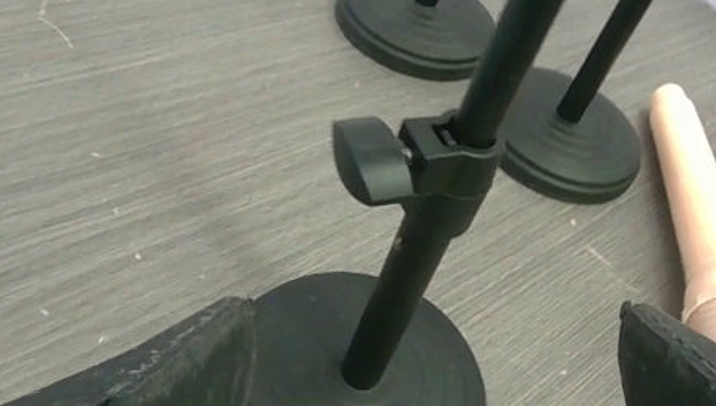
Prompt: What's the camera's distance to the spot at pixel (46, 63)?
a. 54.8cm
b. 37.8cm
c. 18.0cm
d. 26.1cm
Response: b

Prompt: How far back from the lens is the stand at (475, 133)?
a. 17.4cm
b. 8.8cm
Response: a

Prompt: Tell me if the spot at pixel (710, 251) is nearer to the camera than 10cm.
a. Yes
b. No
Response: b

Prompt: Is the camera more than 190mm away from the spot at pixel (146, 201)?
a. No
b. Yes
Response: b

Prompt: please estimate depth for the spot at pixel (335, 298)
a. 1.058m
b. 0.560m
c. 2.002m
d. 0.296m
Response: d

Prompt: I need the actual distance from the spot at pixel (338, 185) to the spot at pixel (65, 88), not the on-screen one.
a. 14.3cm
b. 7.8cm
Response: a

